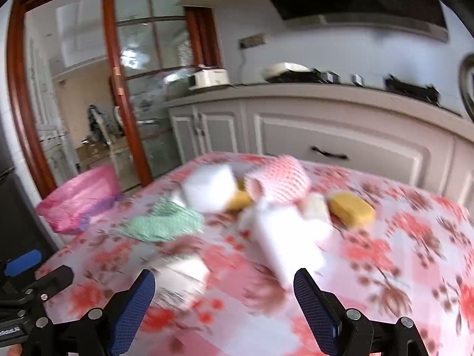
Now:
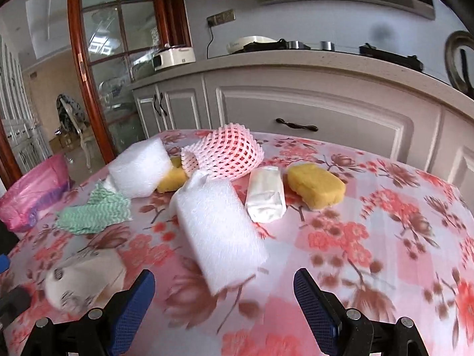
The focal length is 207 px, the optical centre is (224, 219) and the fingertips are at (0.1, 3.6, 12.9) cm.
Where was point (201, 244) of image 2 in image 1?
[278, 252]
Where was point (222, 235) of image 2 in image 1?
[292, 247]
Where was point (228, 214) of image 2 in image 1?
[296, 232]
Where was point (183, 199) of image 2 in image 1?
[259, 218]
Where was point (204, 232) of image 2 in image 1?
[279, 244]
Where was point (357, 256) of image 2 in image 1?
[383, 264]
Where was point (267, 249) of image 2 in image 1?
[324, 258]
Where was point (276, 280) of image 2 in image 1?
[328, 280]
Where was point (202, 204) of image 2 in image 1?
[276, 223]
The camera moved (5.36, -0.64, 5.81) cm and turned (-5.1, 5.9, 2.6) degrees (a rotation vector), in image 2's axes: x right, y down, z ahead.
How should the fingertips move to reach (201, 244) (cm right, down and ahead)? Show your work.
In image 1: (278, 252)
Lens distortion: small
Corrected for the turn = (278, 252) rotated by (5.1, -5.9, -2.6) degrees = (256, 231)
Shift in x = 256 - 201 = 55 px
Pixels from centre = 256 - 224 = 32 px
Depth = (focal length × move right - pixels from centre × move ahead) / shift = (207 × 5.36 - 32 × 5.81) / 55 = (1109.52 - 185.92) / 55 = 923.6 / 55 = 16.8 cm
Right of the camera = (x - centre x) × depth / focal length = (201 - 224) × 16.8 / 207 = -1.9 cm
Down from the camera = (y - centre y) × depth / focal length = (244 - 219) × 16.8 / 207 = 2.0 cm
From the fingertips = (right, down, depth) - fingertips = (-1.9, 2.0, 16.8) - (0.1, 3.6, 12.9) = (-2.0, -1.6, 3.9) cm
Would the fingertips close on that exact spot? no
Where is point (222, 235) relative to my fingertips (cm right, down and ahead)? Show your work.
In image 1: (292, 247)
Lens distortion: too large to triangulate
Depth by eye ≈ 15.8 cm
Right of the camera = (x - centre x) × depth / focal length = (222 - 224) × 15.8 / 207 = -0.2 cm
Down from the camera = (y - centre y) × depth / focal length = (235 - 219) × 15.8 / 207 = 1.2 cm
From the fingertips = (right, down, depth) - fingertips = (-0.2, 1.2, 15.8) - (0.1, 3.6, 12.9) = (-0.3, -2.4, 2.9) cm
Would the fingertips close on that exact spot? no
